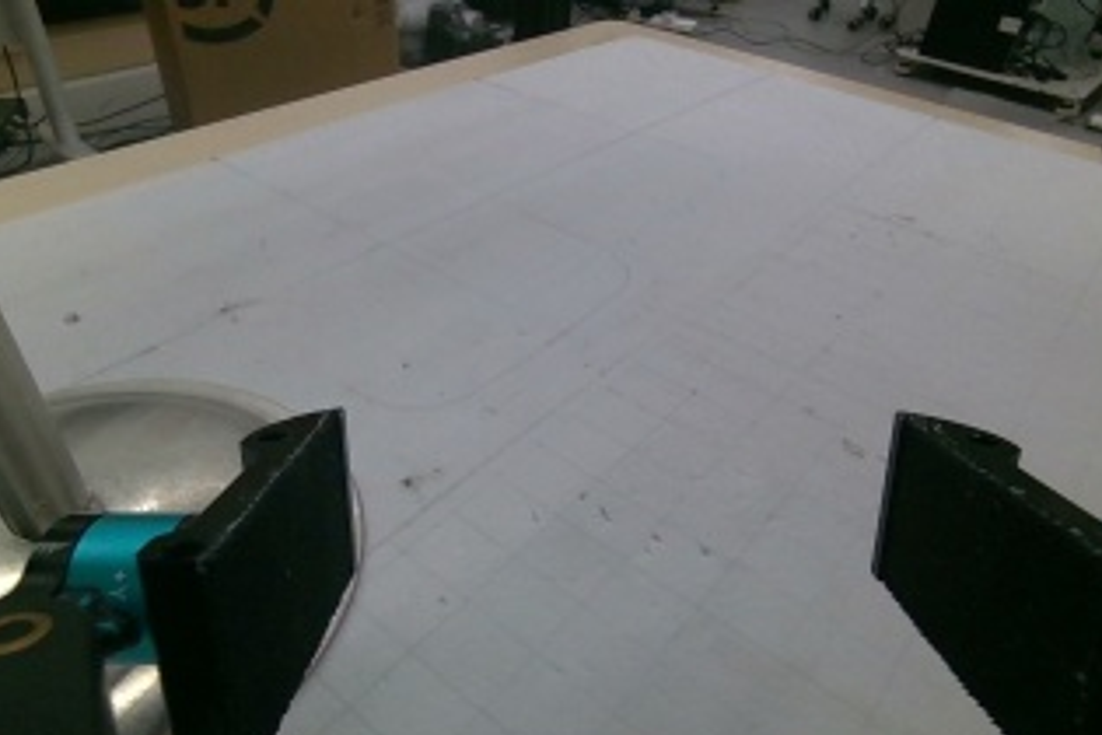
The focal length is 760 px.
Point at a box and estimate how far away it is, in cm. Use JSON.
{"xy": [250, 54], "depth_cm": 166.1}
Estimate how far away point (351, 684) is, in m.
0.18
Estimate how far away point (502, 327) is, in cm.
29.9
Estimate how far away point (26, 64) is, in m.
1.88
